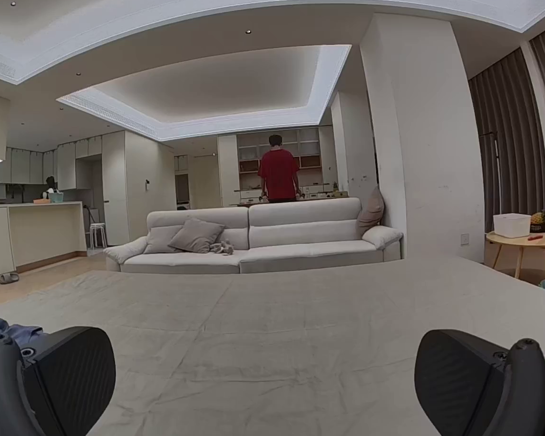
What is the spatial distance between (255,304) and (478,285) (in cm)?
76.8

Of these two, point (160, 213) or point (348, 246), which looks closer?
point (348, 246)

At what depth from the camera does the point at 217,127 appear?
224.63 inches

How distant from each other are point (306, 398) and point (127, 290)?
0.915 meters

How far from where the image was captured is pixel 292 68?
3.508 metres

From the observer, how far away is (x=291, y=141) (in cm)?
605.3

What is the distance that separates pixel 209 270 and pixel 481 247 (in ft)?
7.671

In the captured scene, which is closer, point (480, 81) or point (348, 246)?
point (348, 246)

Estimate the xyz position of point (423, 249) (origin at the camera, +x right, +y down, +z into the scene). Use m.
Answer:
(1.190, 0.264, 1.927)

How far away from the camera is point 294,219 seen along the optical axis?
2659 millimetres

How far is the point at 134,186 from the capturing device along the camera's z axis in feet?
16.271

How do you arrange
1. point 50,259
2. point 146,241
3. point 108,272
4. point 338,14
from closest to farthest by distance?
point 108,272
point 338,14
point 146,241
point 50,259

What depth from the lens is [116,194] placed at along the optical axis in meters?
4.653

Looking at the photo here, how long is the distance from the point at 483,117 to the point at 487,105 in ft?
0.700

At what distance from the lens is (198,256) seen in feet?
7.651

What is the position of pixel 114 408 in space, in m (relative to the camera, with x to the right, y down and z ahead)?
(-0.282, 0.353, 0.358)

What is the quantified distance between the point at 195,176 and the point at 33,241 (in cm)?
492.1

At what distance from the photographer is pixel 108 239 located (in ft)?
15.571

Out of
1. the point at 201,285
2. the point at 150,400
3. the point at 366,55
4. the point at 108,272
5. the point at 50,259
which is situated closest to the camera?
the point at 150,400

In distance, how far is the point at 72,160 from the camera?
4660 mm

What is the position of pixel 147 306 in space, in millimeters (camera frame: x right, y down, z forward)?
(-441, 320, 867)

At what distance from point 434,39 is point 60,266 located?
17.447ft

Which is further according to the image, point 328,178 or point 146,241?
point 328,178
